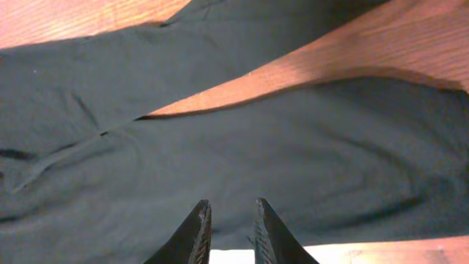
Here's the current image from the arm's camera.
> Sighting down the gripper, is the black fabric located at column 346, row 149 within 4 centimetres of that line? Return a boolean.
false
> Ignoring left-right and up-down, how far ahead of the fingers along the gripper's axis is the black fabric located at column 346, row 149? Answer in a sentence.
The fingertips would come level with the black fabric located at column 346, row 149 after a forward move of 10.7 centimetres.
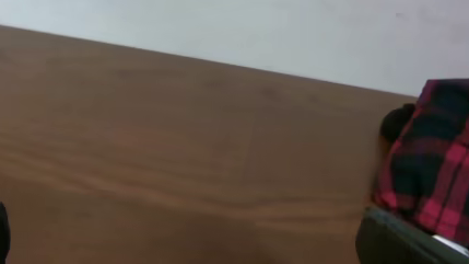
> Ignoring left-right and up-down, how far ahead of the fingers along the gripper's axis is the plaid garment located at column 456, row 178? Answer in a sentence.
The fingertips would come level with the plaid garment located at column 456, row 178 after a forward move of 19.7 centimetres.
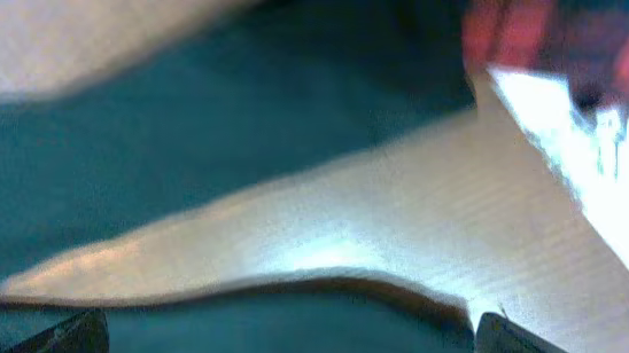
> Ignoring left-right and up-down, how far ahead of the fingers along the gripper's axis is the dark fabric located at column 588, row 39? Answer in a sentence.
The fingertips would come level with the dark fabric located at column 588, row 39 after a forward move of 5.6 centimetres.
